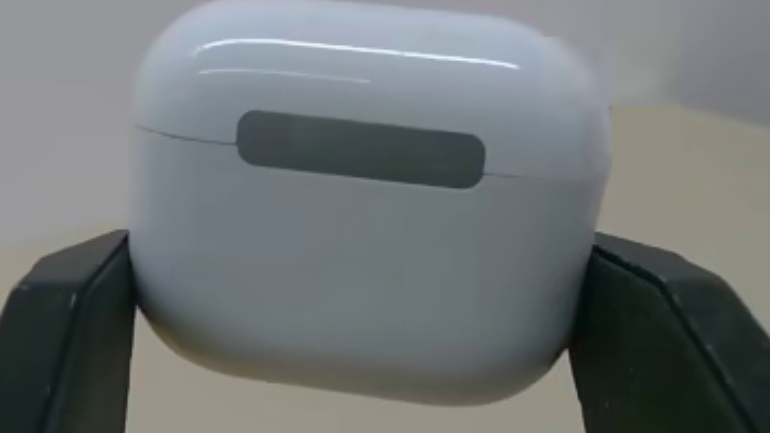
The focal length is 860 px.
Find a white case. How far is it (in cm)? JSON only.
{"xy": [368, 182], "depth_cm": 8.5}
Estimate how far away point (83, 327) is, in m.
0.08
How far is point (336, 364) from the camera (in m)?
0.09
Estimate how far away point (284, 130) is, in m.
0.09
